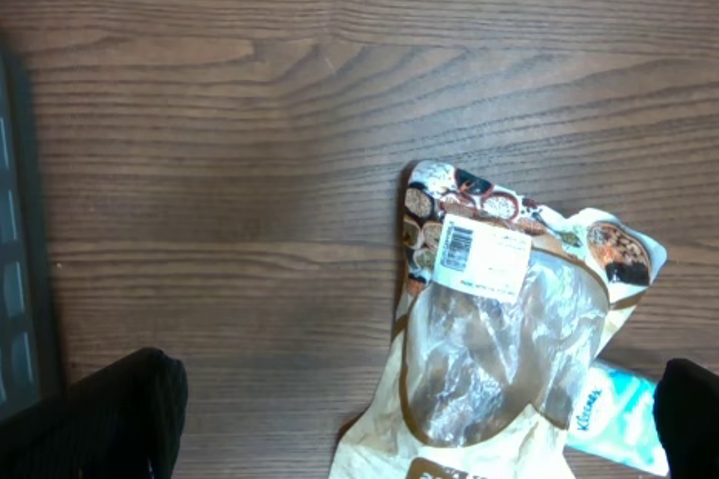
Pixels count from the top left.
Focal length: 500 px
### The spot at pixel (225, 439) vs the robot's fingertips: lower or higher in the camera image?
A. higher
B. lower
B

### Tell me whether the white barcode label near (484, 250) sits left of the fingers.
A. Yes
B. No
B

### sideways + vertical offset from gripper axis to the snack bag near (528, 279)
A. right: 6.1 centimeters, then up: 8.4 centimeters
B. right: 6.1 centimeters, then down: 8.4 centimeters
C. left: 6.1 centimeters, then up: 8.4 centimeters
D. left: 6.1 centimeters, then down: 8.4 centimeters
B

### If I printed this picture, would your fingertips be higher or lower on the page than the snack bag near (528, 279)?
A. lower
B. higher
A

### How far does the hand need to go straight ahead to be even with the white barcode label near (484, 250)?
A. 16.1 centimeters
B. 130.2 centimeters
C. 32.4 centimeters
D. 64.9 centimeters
A

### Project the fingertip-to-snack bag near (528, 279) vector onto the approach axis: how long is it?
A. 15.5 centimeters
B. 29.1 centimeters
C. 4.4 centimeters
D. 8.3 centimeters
A

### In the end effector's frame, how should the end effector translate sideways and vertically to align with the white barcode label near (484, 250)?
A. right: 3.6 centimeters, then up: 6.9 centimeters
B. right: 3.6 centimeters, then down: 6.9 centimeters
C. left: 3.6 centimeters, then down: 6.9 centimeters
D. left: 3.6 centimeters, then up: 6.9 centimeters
B

